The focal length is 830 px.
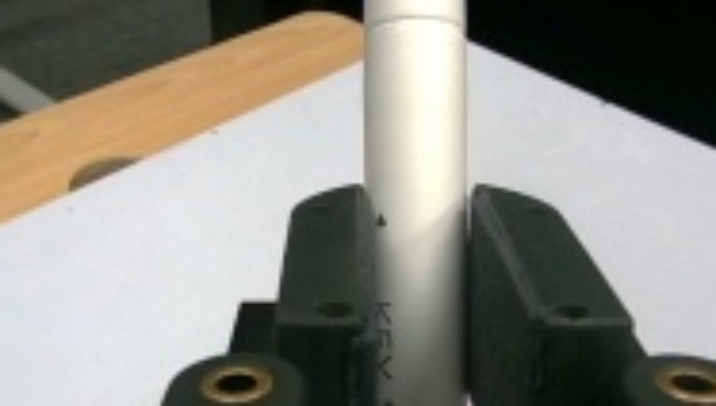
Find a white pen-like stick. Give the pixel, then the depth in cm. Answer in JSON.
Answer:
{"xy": [415, 224], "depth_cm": 9.3}

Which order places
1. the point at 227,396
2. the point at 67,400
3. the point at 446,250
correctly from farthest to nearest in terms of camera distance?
the point at 67,400 → the point at 446,250 → the point at 227,396

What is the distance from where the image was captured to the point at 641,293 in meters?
0.36

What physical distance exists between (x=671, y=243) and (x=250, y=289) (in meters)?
0.20

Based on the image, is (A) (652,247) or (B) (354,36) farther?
(B) (354,36)

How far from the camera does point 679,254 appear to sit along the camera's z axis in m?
0.39

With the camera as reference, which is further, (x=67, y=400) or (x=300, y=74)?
(x=300, y=74)

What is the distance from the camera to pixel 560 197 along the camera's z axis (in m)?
0.42

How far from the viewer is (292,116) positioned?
449 millimetres

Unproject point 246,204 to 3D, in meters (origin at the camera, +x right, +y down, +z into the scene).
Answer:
(-0.050, 0.001, 0.380)

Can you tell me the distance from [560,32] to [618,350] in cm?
82.7

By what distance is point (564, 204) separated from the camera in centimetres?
41.0

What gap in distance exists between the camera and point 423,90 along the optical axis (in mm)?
93

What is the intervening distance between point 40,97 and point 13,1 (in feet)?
1.79

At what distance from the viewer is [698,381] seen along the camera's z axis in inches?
2.95

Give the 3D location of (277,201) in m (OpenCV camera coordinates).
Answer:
(-0.037, 0.000, 0.384)

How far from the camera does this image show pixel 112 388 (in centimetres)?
28.4

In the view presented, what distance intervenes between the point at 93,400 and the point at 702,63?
0.65 m
